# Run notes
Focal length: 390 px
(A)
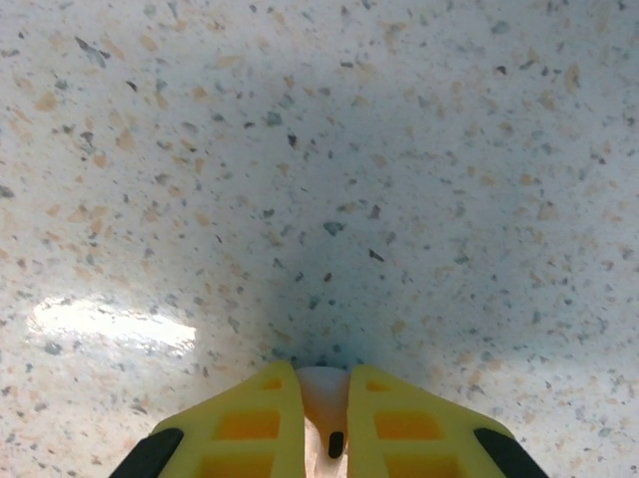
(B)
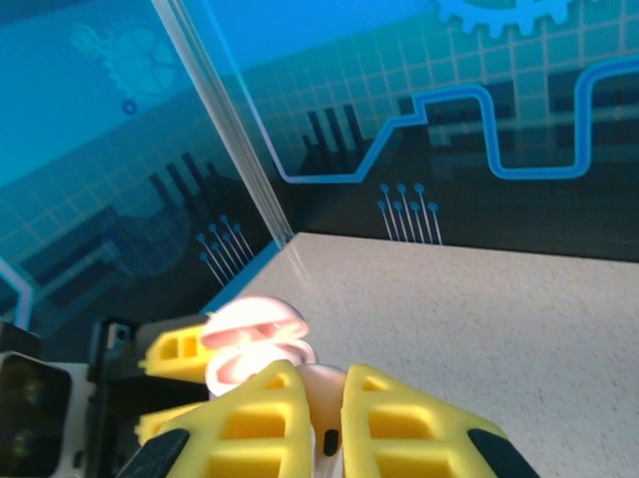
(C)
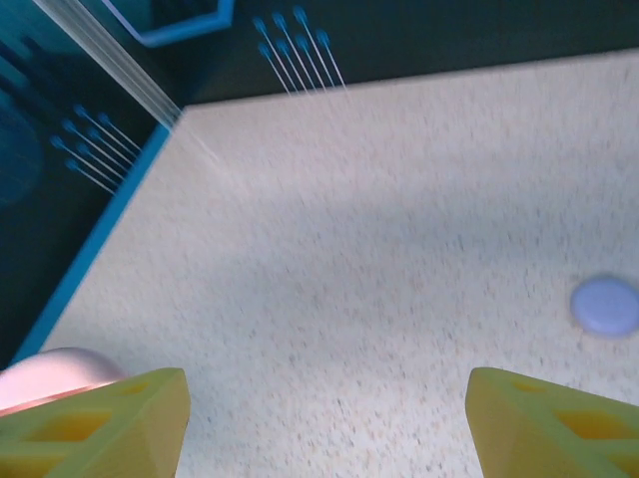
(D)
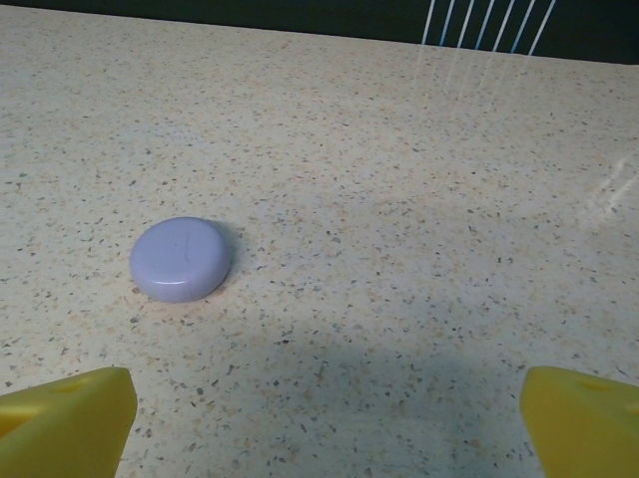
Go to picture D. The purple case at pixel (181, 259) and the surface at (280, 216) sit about 2.7 in from each other.
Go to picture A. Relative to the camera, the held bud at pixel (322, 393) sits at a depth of 3.5 in.
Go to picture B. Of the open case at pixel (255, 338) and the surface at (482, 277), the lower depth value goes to the open case at pixel (255, 338).
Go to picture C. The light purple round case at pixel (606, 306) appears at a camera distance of 12.0 in.
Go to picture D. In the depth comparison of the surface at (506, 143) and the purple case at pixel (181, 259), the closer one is the purple case at pixel (181, 259).
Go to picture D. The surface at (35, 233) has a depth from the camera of 8.7 in.
